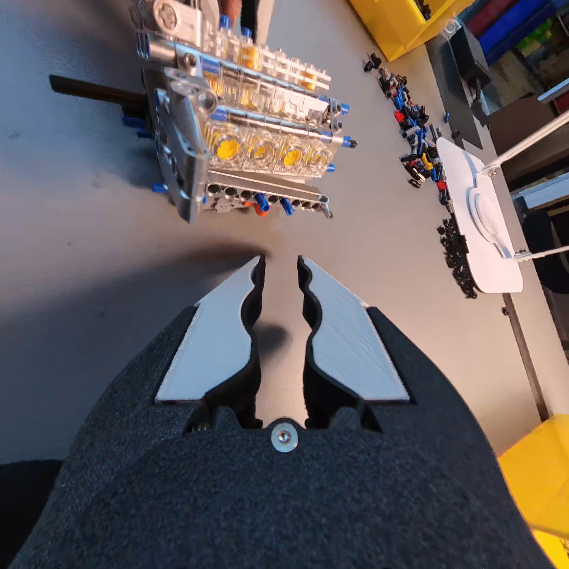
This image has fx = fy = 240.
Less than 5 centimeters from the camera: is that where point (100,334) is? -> No
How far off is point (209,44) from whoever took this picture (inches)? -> 3.5 inches
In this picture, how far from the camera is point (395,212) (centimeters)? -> 24.8 centimeters
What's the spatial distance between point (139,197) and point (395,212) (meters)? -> 0.229 meters
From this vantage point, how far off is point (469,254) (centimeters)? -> 30.2 centimeters
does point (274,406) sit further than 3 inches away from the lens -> Yes
